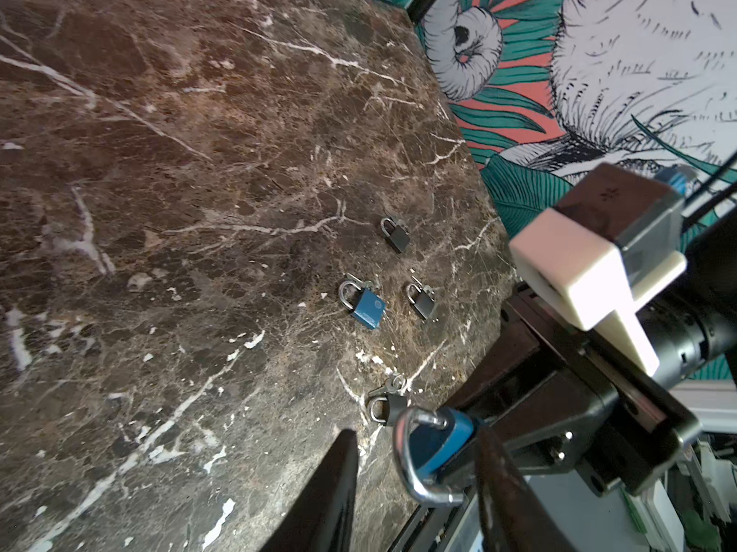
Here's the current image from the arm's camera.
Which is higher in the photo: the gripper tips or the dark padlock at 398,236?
The dark padlock at 398,236.

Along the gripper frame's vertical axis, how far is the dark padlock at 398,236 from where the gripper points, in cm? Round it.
down: 8

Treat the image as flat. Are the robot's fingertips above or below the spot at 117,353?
Below.

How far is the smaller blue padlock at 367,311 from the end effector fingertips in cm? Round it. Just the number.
29

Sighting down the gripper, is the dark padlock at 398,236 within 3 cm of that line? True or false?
False.

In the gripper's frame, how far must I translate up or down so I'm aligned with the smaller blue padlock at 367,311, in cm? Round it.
down: 13

